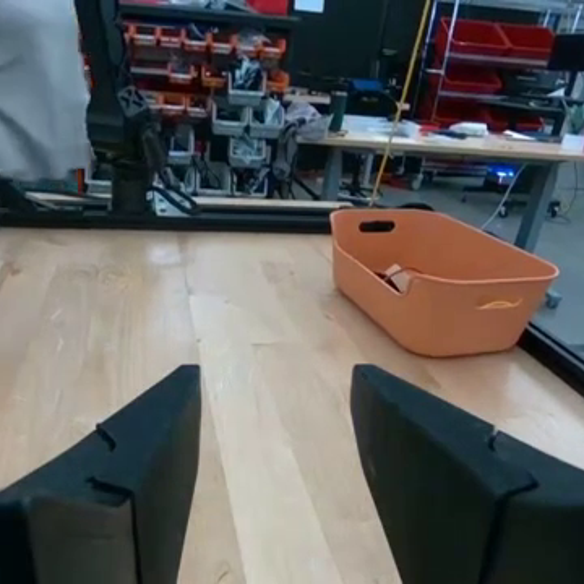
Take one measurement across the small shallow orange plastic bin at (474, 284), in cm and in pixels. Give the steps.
Actual span ≈ 20.3 cm
Edge pixels: (333, 238), (524, 327)
Span in the image = √((524 − 333)² + (327 − 238)²) = 211 px
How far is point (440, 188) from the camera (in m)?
4.33
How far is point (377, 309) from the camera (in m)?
0.49
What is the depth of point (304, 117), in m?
2.24
